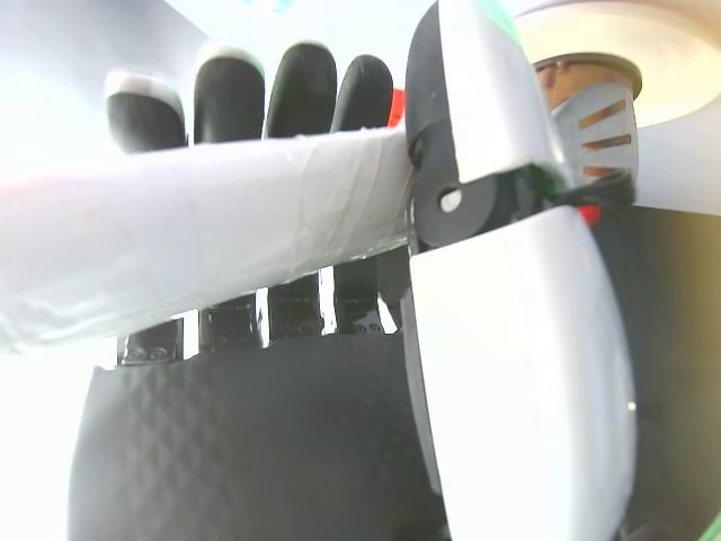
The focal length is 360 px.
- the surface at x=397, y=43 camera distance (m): 0.217
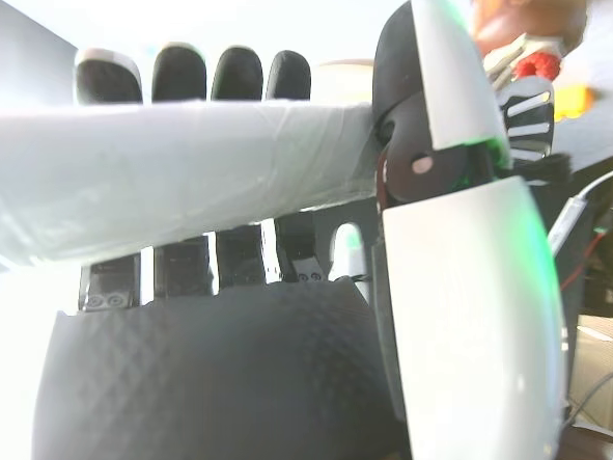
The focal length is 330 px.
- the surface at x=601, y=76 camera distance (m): 0.263
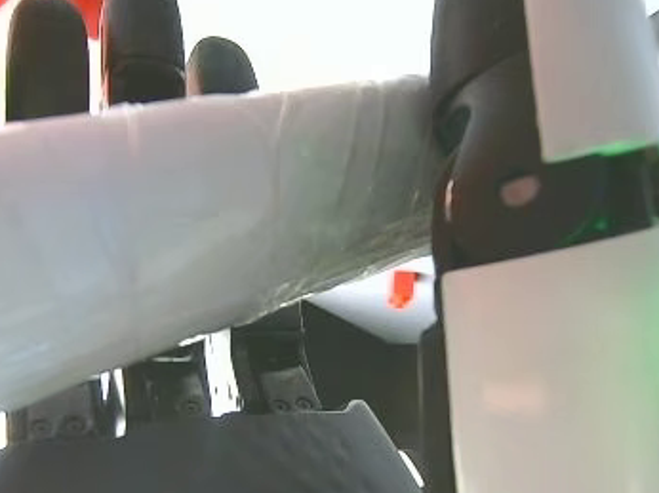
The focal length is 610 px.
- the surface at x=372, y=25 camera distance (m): 0.194
